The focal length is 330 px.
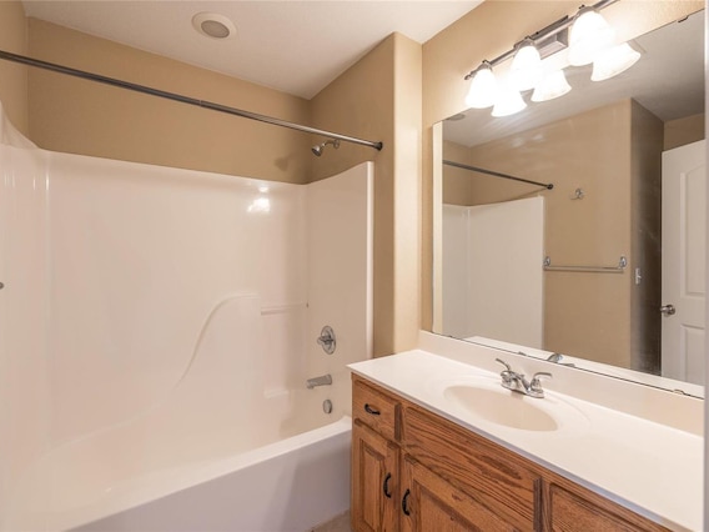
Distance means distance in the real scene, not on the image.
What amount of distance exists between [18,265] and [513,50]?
7.24ft

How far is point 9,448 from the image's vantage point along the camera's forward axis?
46.9 inches

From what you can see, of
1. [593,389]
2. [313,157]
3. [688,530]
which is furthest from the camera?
[313,157]

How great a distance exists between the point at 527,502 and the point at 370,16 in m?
1.99

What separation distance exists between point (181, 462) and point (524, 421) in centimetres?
180

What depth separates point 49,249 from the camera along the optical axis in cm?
160

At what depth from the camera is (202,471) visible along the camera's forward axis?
50.5 inches

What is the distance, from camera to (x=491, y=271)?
1.57 metres

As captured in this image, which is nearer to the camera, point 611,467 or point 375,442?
point 611,467

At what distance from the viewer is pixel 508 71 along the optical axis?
1.42 metres

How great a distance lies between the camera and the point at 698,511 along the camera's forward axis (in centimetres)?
64

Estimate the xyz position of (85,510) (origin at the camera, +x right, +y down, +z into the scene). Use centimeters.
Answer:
(-90, 81, 108)

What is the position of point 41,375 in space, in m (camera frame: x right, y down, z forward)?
(-1.48, 0.51, 1.52)

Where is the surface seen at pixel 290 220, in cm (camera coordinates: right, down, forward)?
(-45, -32, 230)

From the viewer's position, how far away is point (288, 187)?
7.49 ft

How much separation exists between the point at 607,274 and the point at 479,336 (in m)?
0.57

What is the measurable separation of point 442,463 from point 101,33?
102 inches

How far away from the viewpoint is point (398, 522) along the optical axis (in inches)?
48.5

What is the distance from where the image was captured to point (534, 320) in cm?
137

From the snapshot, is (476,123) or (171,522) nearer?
(171,522)

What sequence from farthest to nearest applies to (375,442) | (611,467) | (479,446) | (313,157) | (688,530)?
1. (313,157)
2. (375,442)
3. (479,446)
4. (611,467)
5. (688,530)

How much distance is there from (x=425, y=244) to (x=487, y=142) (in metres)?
0.57

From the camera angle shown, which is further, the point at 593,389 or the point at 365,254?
the point at 365,254
